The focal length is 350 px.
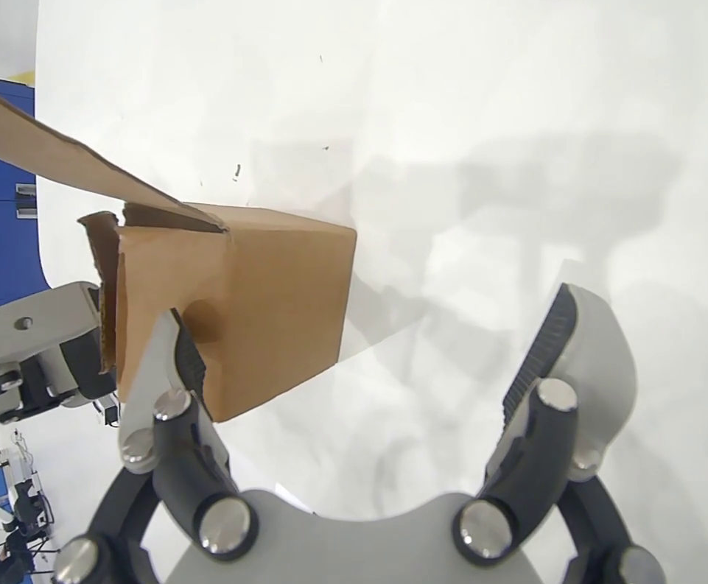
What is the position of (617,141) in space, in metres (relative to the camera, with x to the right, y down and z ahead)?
(0.091, -0.051, 0.119)

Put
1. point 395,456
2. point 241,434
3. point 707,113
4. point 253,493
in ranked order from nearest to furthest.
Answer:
point 253,493 < point 707,113 < point 395,456 < point 241,434

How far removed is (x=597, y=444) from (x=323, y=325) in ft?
0.40

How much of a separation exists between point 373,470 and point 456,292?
112 millimetres

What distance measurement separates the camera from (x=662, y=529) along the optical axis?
12.3 centimetres

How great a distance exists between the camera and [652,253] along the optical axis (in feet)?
0.39

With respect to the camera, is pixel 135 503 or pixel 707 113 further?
pixel 707 113

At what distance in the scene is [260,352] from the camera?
139 mm

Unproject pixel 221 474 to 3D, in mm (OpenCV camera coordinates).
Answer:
(-27, 39, 74)

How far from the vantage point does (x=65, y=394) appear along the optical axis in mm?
208

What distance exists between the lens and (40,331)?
13.3 cm

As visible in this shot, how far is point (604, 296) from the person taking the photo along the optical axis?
0.416 feet

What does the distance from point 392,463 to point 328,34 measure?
229mm

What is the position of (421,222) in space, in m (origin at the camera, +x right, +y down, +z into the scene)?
(0.033, -0.032, 0.163)

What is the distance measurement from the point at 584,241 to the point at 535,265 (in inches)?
0.72

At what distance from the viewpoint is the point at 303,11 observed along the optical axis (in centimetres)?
18.9

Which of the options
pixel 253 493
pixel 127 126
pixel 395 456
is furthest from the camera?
pixel 127 126

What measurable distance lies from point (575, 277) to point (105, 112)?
16.89 inches

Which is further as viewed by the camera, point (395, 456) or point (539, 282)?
point (395, 456)

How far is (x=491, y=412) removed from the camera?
0.15m

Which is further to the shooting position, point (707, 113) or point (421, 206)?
point (421, 206)

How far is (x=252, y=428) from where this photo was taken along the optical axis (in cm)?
25.5

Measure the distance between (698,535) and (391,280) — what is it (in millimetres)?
149
